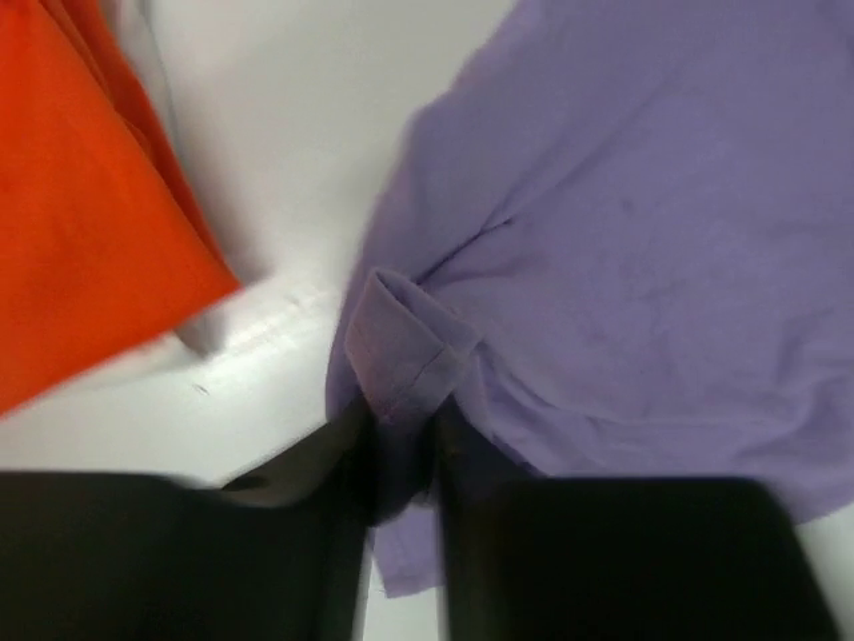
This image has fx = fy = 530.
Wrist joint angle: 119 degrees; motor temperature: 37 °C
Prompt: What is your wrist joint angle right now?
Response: 119 degrees

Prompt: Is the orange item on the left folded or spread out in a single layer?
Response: Folded

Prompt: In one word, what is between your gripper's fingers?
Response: Cloth

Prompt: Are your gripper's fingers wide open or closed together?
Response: Closed together

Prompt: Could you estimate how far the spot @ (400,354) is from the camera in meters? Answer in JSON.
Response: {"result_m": 0.129}

